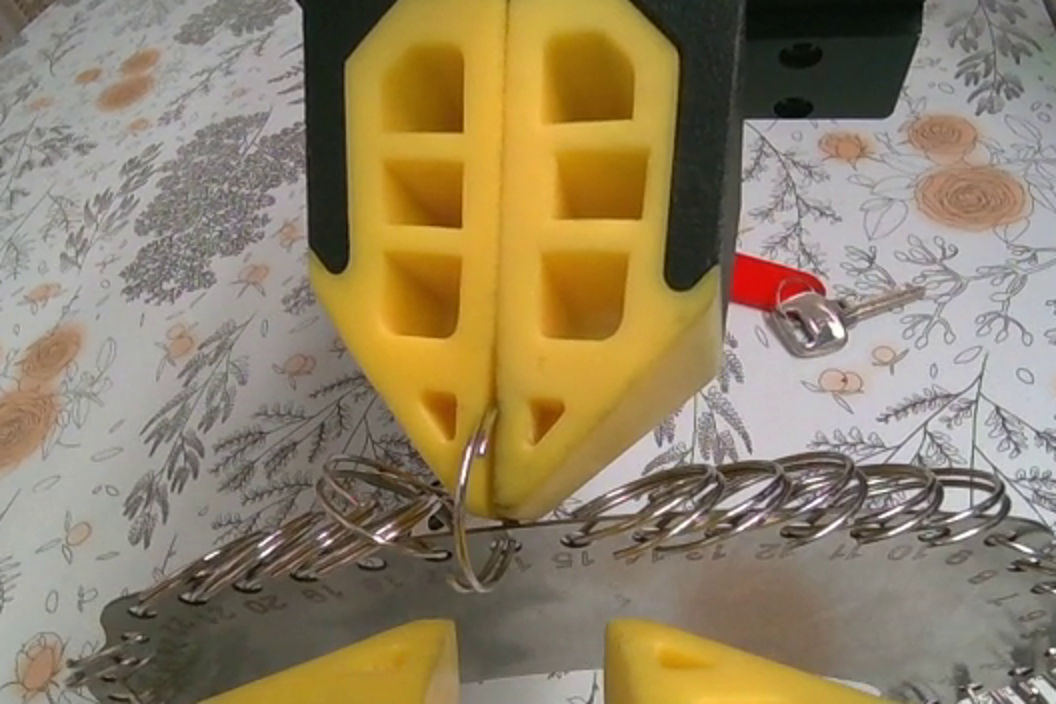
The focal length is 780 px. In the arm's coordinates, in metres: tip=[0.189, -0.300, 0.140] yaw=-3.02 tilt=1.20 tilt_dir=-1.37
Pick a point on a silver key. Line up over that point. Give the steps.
Silver key: at (811, 323)
Where the gripper would land: below the picture
Gap right in the picture ≈ 0.076 m
Gap up in the picture ≈ 0.156 m
Picture right, in the arm's axes = (cos(yaw), sin(yaw)) = (cos(-3.02), sin(-3.02)) = (-0.993, -0.121)
Picture up, in the arm's axes = (-sin(yaw), cos(yaw)) = (0.121, -0.993)
Move = gap right × picture right + gap up × picture up = 0.076 × (-0.993, -0.121) + 0.156 × (0.121, -0.993) = (-0.057, -0.164) m
Goal = tip + move = (0.189, -0.300) + (-0.057, -0.164) = (0.132, -0.464) m
Length of the move = √((-0.057)² + (-0.164)²) = 0.174 m
Lined up before moving (within 0.02 m)? 0.174 ≥ 0.02, so no
